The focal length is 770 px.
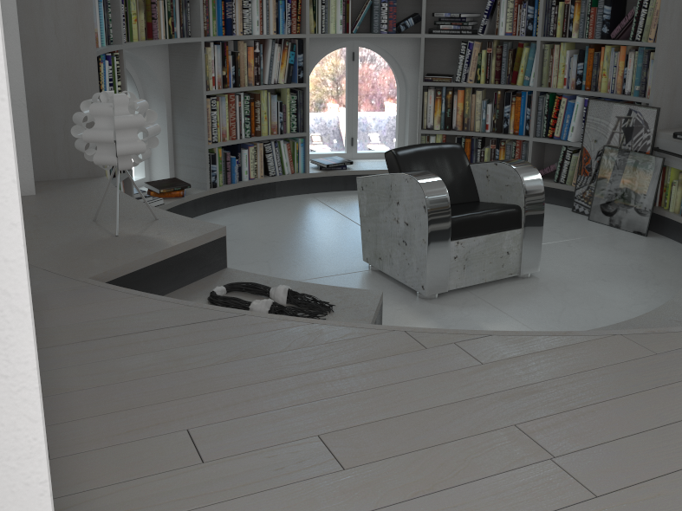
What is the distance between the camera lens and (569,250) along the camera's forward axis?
497 centimetres

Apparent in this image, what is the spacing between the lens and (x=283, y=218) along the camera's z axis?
5.60 metres

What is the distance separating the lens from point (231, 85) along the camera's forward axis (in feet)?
18.6

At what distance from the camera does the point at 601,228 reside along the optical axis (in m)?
5.45

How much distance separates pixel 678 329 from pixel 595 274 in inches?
97.8

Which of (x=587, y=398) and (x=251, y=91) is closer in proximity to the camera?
(x=587, y=398)

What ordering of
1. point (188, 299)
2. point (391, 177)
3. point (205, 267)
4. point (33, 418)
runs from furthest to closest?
point (391, 177) > point (205, 267) > point (188, 299) > point (33, 418)

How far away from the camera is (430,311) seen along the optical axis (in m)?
4.01

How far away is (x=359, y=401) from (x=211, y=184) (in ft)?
13.7

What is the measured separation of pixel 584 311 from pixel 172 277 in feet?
7.38

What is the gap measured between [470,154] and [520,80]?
724 millimetres

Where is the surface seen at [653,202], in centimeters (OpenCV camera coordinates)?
(212, -36, 521)

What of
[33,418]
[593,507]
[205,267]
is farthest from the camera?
[205,267]

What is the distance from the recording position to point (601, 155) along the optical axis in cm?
553

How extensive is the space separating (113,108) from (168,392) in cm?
154

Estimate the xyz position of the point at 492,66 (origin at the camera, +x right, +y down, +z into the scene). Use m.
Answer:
(1.21, -1.50, 6.04)

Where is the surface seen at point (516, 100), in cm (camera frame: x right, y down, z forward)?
(139, -122, 601)

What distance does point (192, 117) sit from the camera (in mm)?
5556

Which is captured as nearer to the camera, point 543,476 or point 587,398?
point 543,476

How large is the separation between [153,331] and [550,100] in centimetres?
460

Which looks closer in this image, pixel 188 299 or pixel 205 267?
pixel 188 299

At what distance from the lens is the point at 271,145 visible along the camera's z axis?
6046 millimetres

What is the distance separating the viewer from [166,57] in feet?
18.1
